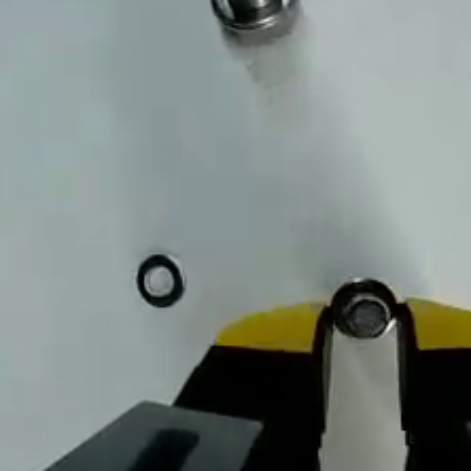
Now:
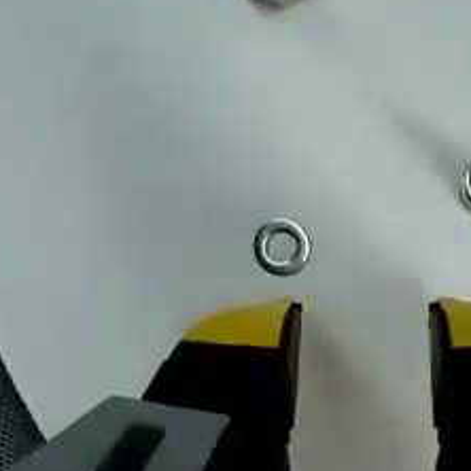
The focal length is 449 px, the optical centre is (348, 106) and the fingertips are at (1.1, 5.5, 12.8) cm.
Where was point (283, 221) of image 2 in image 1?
[166, 256]
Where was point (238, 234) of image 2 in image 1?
[135, 260]
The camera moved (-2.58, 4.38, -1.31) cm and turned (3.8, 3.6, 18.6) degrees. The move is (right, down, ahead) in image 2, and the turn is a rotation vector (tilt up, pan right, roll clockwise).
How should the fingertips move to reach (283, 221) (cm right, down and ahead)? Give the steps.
Match in image 1: (166, 256)
Lens distortion: too large to triangulate
Depth ≈ 14.8 cm
Right of the camera = (x - centre x) · depth / focal length = (283 - 348) · 14.8 / 449 = -2.1 cm
Down from the camera = (y - centre y) · depth / focal length = (221 - 106) · 14.8 / 449 = 3.8 cm
Offset = (right, down, depth) - fingertips = (-2.1, 3.8, 14.8) - (1.1, 5.5, 12.8) = (-3.2, -1.7, 2.0) cm
If I closed now, would that point be between the fingertips? no
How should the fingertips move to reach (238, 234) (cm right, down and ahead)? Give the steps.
Match in image 1: (135, 260)
Lens distortion: too large to triangulate
Depth ≈ 14.8 cm
Right of the camera ≈ -3.8 cm
Down from the camera ≈ 4.4 cm
Offset = (right, down, depth) - fingertips = (-3.8, 4.4, 14.8) - (1.1, 5.5, 12.8) = (-4.9, -1.1, 2.0) cm
If I closed now, would that point be between the fingertips? no
